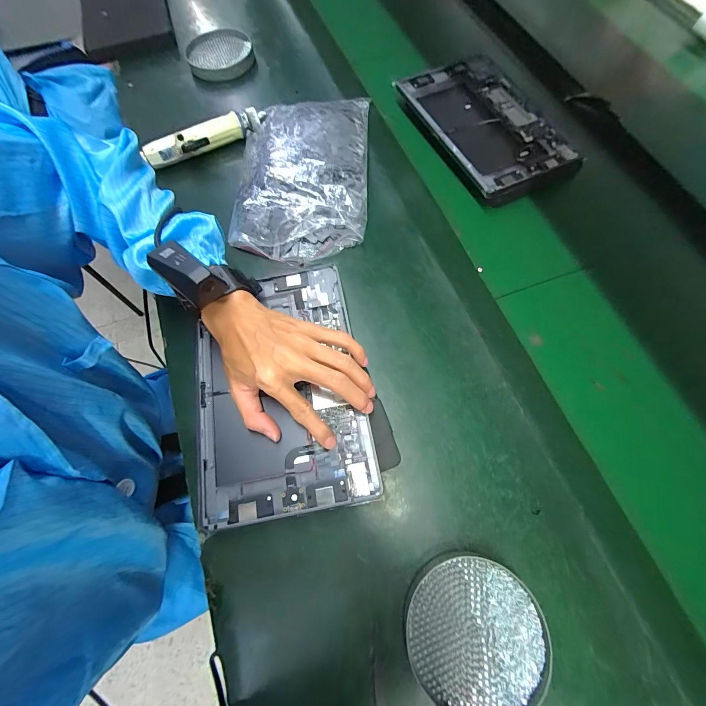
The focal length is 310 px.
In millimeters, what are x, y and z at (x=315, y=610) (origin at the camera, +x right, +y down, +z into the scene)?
(-33, 230, 275)

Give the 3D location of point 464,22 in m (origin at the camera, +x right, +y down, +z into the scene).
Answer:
(0.238, -0.700, 0.658)

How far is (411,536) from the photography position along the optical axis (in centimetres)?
29.2

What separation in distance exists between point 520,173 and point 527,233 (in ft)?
0.28

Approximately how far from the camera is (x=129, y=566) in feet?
0.94

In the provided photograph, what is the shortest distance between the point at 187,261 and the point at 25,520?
20.2 cm

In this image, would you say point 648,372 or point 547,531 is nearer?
point 547,531

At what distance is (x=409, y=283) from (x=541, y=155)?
0.936 feet

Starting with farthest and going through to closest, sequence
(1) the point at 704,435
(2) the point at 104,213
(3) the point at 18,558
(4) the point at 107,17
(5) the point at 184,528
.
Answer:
1. (4) the point at 107,17
2. (5) the point at 184,528
3. (1) the point at 704,435
4. (2) the point at 104,213
5. (3) the point at 18,558

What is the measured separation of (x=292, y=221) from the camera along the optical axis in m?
0.40

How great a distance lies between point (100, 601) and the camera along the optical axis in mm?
255

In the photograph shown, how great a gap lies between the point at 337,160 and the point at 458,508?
0.45 meters

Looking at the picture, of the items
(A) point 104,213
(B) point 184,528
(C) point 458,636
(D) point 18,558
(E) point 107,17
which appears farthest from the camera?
(E) point 107,17

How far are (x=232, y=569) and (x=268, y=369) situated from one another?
7.53 inches

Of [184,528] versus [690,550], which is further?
[184,528]

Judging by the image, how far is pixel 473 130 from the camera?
1.512ft

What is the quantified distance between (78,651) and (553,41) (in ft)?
3.78

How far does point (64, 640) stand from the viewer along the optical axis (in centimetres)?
21.9

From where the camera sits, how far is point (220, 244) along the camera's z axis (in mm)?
322

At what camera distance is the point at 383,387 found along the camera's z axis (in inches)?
13.54

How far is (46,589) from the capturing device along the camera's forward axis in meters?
0.21

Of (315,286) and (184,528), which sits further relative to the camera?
(184,528)

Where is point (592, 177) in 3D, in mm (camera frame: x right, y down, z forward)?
(393, -287, 509)
